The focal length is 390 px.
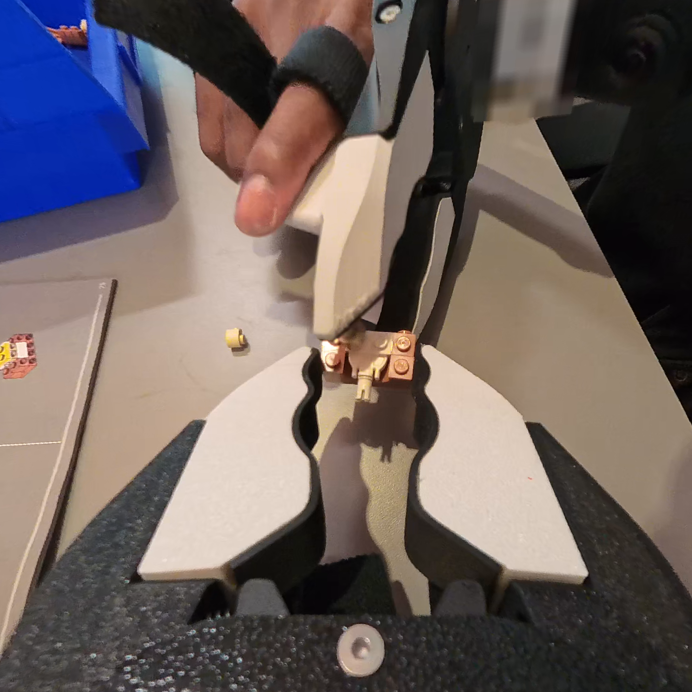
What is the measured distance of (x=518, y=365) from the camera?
0.190m

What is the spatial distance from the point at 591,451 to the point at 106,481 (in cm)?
22.1

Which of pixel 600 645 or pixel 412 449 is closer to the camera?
pixel 600 645

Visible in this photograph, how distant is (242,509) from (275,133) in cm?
10.8

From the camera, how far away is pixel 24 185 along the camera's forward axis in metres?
0.243

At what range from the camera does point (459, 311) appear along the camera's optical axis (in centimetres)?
20.7

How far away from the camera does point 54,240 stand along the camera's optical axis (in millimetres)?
251

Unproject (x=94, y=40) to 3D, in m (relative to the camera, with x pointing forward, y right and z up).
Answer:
(0.249, -0.141, 0.170)

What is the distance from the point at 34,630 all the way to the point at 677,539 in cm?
20.8

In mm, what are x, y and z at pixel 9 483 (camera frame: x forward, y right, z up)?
(180, -151, -63)

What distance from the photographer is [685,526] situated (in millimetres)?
149

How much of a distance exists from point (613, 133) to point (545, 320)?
30.8 cm

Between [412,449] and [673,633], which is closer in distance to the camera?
[673,633]

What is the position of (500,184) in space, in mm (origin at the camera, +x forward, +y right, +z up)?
(247, 96, 97)

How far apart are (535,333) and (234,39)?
17.1 cm

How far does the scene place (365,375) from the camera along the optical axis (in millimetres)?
131

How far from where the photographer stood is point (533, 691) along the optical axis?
1.59 inches

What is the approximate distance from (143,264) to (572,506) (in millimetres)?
244

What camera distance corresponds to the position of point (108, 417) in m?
0.195

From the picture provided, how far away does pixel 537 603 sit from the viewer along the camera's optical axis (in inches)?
2.07
